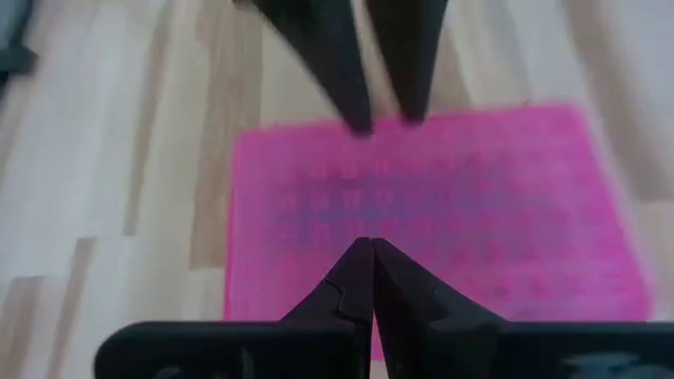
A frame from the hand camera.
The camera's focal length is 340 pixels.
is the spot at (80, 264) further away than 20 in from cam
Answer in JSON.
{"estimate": false}
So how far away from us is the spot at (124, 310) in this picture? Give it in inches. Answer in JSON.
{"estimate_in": 9.3}
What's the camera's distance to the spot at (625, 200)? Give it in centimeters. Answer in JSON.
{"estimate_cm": 24.3}
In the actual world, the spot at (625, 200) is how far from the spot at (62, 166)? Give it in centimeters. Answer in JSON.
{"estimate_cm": 43.9}
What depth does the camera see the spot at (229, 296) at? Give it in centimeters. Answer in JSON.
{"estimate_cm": 23.5}
